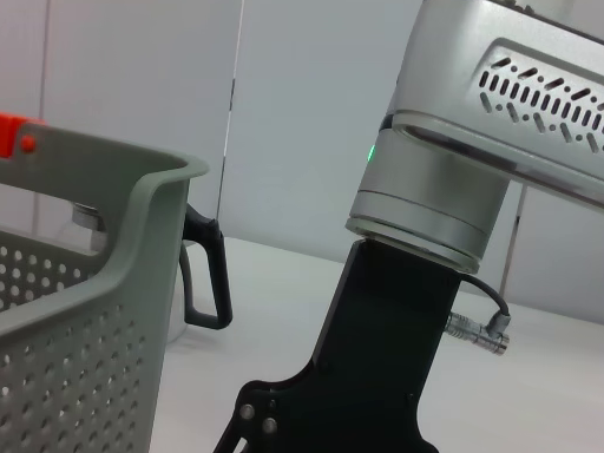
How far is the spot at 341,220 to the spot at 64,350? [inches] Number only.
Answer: 27.0
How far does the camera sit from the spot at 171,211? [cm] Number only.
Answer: 30.3
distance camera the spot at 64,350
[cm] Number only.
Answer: 25.6
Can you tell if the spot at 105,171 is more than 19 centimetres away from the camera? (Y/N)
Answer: Y
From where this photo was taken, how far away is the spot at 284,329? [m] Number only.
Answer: 0.666
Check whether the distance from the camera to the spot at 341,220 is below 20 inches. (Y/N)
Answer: N
